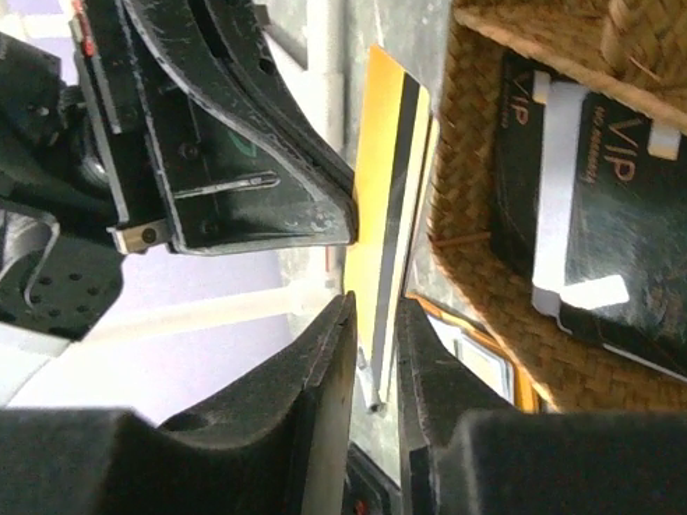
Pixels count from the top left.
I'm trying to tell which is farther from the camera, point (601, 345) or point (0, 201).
Point (0, 201)
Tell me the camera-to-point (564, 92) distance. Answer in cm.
19.3 cm
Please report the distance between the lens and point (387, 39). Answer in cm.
41.0 cm
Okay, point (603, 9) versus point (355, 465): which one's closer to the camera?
Point (603, 9)
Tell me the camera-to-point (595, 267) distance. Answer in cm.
20.1 cm
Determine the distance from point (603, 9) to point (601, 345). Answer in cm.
12.5 cm
